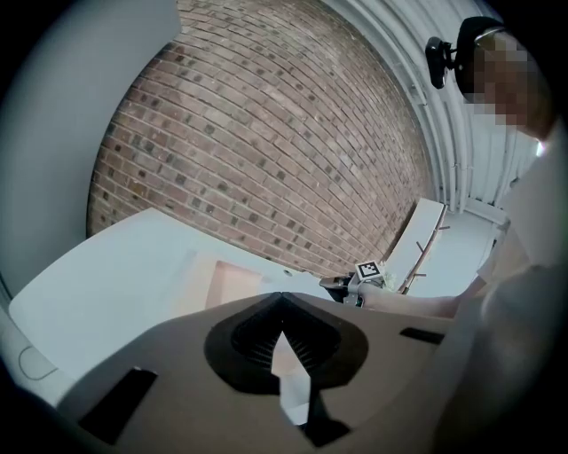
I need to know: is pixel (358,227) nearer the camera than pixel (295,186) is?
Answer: no
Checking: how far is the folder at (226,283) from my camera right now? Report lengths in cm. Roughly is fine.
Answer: about 38 cm
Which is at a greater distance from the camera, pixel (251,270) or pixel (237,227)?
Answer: pixel (237,227)
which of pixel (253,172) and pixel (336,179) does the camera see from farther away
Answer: pixel (336,179)
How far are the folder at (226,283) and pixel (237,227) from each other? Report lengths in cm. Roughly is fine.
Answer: about 29 cm
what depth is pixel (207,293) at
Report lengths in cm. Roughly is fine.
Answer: about 24 cm
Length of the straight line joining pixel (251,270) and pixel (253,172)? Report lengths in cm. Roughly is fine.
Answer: about 41 cm
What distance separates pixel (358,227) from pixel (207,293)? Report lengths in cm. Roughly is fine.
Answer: about 97 cm
